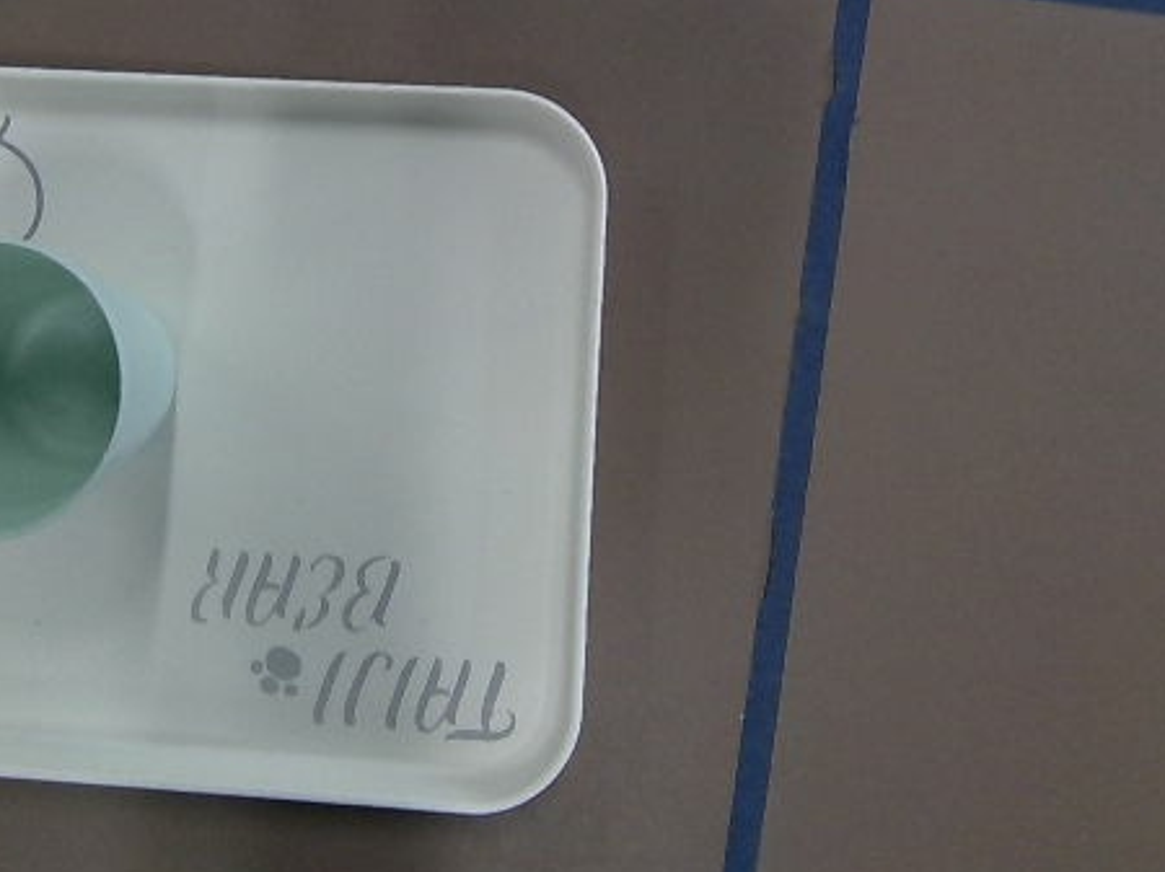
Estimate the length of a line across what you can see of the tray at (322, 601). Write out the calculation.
Actual size: about 22.4 cm
Edge pixels: (90, 779), (137, 77)
Apparent size = sqrt((137 - 90)^2 + (779 - 77)^2) = 704 px
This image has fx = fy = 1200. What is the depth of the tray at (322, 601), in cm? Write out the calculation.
Distance = focal length * actual size / apparent size = 1200 * 22.4 / 704 = 38.2 cm
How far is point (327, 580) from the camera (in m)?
0.382
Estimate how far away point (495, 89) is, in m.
0.389
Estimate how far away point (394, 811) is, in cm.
37.9
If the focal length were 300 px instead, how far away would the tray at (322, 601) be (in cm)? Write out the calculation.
Distance = focal length * actual size / apparent size = 300 * 22.4 / 704 = 9.5 cm
